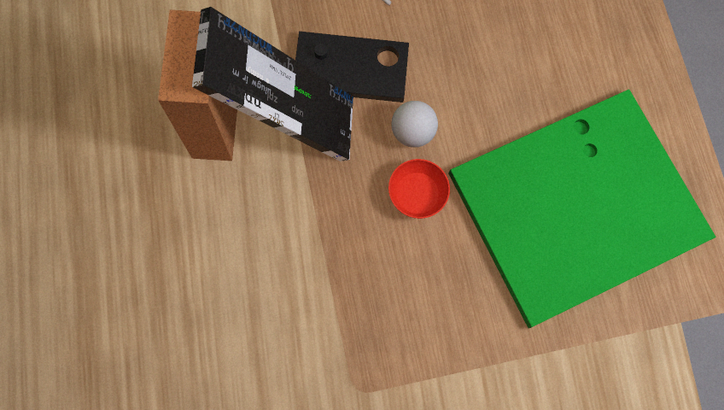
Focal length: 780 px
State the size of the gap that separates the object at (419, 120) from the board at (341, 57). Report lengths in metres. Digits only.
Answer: 0.012
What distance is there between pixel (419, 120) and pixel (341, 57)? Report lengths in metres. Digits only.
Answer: 0.112
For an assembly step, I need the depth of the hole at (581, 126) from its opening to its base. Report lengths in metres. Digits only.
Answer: 0.007
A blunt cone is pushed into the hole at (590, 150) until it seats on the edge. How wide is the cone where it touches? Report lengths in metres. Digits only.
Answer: 0.014
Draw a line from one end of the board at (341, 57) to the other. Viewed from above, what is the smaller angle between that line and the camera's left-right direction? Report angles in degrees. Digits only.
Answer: 6
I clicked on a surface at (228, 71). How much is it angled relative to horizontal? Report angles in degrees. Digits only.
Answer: 55
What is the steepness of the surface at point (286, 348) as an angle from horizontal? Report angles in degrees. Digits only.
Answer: 0
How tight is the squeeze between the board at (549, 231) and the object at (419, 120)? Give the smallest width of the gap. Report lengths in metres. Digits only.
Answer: 0.033
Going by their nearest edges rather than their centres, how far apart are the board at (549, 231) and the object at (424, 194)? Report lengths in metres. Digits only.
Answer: 0.009
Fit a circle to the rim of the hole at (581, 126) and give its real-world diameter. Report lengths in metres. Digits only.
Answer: 0.016
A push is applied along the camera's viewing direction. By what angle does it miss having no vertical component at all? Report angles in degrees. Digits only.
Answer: 76
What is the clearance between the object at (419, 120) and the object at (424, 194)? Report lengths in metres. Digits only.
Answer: 0.012
